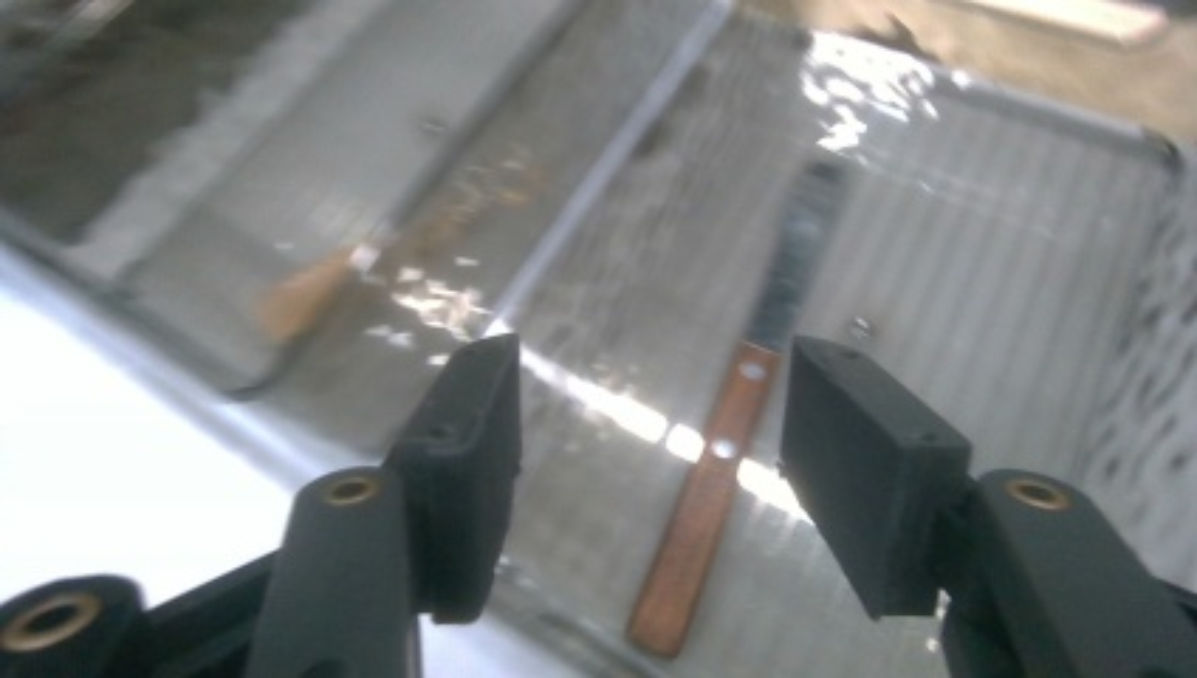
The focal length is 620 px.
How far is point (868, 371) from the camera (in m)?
0.087
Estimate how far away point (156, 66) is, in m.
0.298
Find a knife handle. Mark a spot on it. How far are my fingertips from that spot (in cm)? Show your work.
Where the fingertips would meet: at (646, 374), depth ≈ 11.2 cm
Knife handle: at (670, 589), depth ≈ 18.6 cm
Forward = object depth - fingertip depth = 18.6 - 11.2 = 7.4 cm
Right of the fingertips ≈ 1.3 cm
Down from the fingertips ≈ 6.9 cm
Total distance = √(forward² + right² + down²) = √(7.4² + 1.3² + 6.9²) = 10.2 cm
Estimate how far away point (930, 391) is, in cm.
20.3
